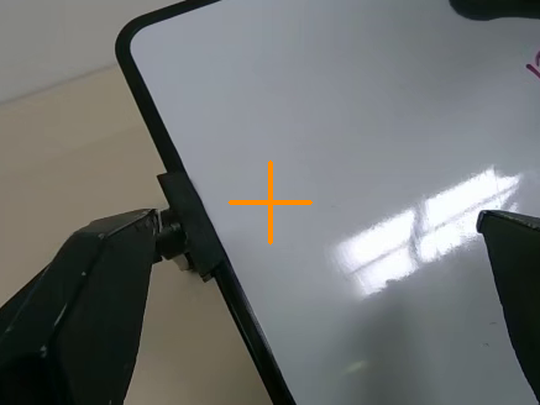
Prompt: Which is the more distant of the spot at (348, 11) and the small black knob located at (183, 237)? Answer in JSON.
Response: {"value": "spot at (348, 11)"}

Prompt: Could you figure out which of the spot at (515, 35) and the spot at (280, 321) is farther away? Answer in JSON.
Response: {"value": "spot at (515, 35)"}

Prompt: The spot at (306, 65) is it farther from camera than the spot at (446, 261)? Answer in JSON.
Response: {"value": true}

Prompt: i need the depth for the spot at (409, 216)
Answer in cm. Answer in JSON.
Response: {"value_cm": 14.6}

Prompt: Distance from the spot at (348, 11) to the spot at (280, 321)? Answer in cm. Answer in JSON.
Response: {"value_cm": 11.2}

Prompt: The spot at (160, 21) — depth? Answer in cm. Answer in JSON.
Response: {"value_cm": 17.1}

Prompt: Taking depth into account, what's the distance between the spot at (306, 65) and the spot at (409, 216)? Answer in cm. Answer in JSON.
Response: {"value_cm": 6.3}

